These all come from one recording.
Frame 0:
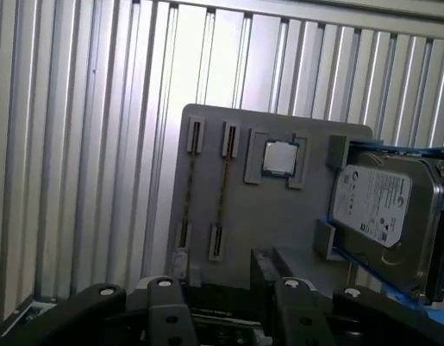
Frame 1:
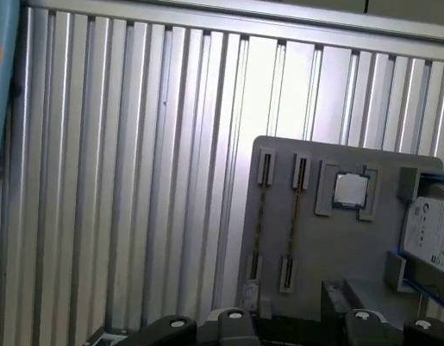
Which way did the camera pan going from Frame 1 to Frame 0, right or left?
right
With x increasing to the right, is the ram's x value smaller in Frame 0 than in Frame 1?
yes
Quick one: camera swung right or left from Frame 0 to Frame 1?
left
